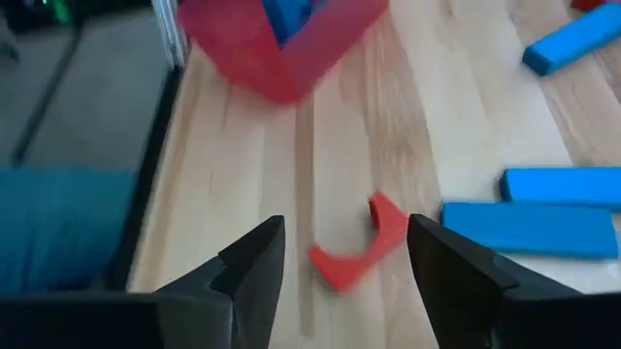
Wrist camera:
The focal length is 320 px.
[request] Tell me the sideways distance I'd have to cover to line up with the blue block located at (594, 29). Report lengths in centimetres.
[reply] 19.8 centimeters to the right
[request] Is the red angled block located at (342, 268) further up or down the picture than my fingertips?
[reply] down
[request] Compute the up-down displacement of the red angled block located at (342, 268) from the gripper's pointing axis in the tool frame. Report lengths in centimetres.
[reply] 5.6 centimeters down
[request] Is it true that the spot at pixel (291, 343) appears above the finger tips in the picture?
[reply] no
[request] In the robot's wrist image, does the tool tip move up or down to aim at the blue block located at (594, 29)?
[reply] up
